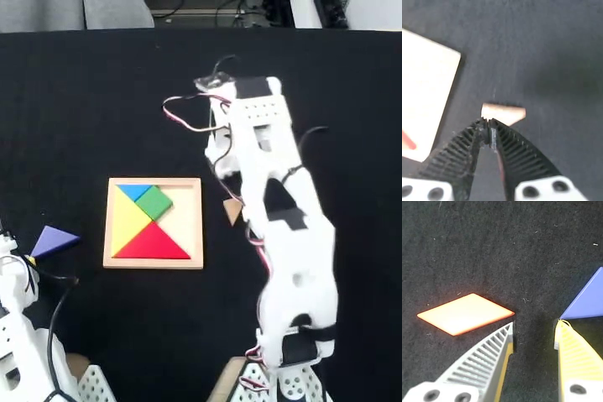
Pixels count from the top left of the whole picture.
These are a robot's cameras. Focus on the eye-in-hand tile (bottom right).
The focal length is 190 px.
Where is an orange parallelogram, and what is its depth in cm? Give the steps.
Location: (464, 313)
Edge pixels: (459, 298), (471, 330)
Size in pixels = sqrt((471 - 459)^2 + (330 - 298)^2) = 34 px
Actual size ≈ 2.8 cm
Distance = focal length * actual size / size in pixels = 190 * 2.8 / 34 = 15.6 cm
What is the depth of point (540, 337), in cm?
14.7
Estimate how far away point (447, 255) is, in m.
0.168
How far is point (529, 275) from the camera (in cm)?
15.3
